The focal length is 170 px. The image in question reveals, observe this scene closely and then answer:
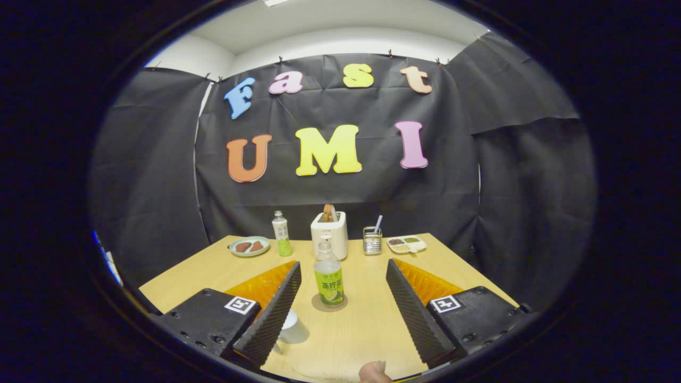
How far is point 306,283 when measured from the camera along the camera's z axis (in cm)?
43.3

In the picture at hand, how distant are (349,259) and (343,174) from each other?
45.4 cm

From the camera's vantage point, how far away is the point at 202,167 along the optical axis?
801mm

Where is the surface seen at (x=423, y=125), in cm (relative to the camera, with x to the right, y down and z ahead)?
(42.1, -43.1, 78.6)

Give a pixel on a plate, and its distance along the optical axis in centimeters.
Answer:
[250, 247], 62.8 centimeters

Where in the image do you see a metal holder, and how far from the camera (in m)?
(372, 239), 0.611 m

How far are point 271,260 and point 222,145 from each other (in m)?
0.823

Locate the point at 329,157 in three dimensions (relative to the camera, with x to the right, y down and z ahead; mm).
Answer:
(-77, -207, 819)

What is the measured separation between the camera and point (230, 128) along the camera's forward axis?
0.792m

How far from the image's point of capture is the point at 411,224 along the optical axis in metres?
0.846

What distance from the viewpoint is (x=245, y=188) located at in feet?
2.708

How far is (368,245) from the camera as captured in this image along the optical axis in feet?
1.990

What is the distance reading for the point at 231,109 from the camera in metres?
0.777

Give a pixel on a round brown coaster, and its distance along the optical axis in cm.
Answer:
(318,304), 34.0 cm

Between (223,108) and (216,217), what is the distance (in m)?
0.828

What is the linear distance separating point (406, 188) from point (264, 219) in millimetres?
768

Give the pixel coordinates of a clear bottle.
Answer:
(328, 276)

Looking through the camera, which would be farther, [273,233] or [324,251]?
[273,233]

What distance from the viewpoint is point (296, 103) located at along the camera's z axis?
784 mm

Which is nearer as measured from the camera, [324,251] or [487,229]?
[324,251]

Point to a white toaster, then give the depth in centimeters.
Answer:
(330, 231), 56.5 centimeters

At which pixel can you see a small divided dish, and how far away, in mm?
(406, 244), 642 mm
